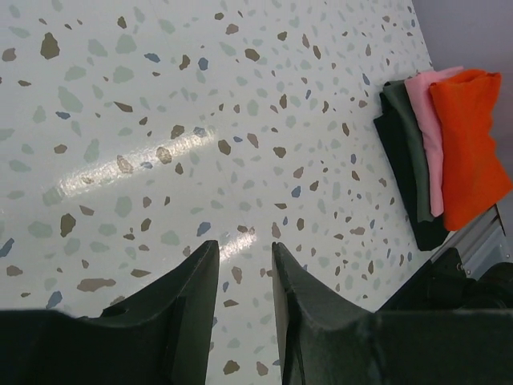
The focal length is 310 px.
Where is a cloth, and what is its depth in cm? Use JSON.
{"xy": [476, 180], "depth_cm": 47.3}
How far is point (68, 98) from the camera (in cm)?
28.7
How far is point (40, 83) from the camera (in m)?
0.276
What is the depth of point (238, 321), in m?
0.353
